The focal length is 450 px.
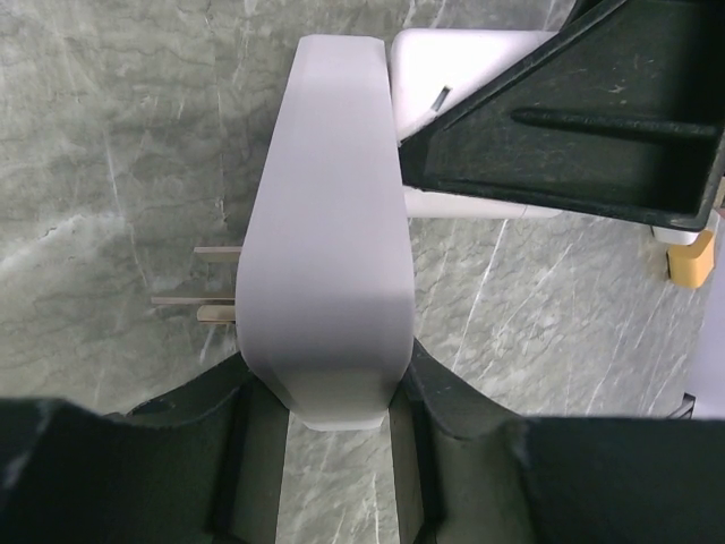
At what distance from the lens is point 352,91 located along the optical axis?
122 mm

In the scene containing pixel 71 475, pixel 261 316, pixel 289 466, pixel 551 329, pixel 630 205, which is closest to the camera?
pixel 71 475

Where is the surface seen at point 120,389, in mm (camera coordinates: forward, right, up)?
(163, -89, -43)

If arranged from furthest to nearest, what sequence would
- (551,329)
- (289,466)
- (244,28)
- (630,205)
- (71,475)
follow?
(551,329) > (289,466) > (244,28) > (630,205) > (71,475)

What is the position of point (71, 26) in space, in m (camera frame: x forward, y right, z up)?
(0.130, -0.086, 0.074)

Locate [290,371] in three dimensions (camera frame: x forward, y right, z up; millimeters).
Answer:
(87, -14, -19)

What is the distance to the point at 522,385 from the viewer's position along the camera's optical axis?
0.331 metres

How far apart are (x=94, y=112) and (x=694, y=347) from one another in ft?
2.234

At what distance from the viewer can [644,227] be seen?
38.9 centimetres

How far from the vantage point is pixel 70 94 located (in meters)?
0.134

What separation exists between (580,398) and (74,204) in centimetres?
40.9

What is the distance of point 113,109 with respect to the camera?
5.56 inches

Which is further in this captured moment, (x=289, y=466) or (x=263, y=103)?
(x=289, y=466)

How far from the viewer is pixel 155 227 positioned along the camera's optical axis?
0.157 meters

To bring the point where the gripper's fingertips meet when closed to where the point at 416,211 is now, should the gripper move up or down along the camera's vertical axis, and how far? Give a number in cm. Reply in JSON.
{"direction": "up", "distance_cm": 3.8}

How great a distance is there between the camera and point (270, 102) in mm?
170

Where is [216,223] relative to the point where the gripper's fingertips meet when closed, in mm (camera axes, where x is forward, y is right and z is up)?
(20, -49, 37)

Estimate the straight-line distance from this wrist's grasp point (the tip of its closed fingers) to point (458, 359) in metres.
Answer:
0.149

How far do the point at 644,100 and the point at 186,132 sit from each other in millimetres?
142

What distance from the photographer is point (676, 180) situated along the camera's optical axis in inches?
4.61

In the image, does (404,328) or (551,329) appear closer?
(404,328)

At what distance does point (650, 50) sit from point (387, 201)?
0.084 m

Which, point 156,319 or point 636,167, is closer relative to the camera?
point 636,167

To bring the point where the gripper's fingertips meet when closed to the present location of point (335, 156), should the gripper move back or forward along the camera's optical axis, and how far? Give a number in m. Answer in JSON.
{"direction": "back", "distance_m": 0.047}

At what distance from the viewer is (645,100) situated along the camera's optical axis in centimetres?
11.7

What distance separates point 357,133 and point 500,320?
217mm

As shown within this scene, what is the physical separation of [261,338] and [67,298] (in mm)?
101
